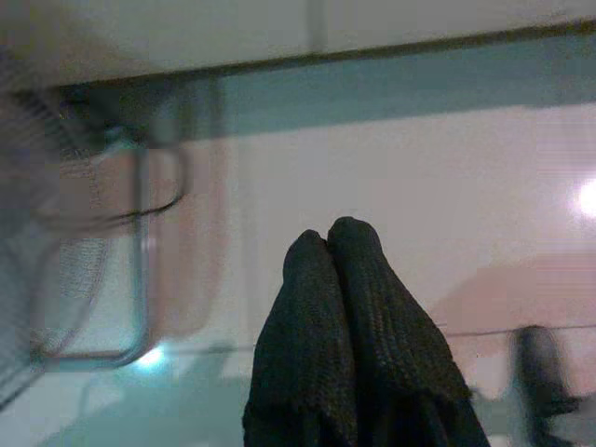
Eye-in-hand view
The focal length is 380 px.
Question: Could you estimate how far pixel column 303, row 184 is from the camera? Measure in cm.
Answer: 65.2 centimetres

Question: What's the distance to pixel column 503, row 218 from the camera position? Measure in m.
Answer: 0.599 metres

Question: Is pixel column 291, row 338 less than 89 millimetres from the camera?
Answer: Yes

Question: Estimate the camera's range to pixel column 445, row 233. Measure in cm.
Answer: 60.9 centimetres

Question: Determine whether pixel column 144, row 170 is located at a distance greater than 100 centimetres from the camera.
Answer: No

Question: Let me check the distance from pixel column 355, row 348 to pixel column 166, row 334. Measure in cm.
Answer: 63.7 centimetres

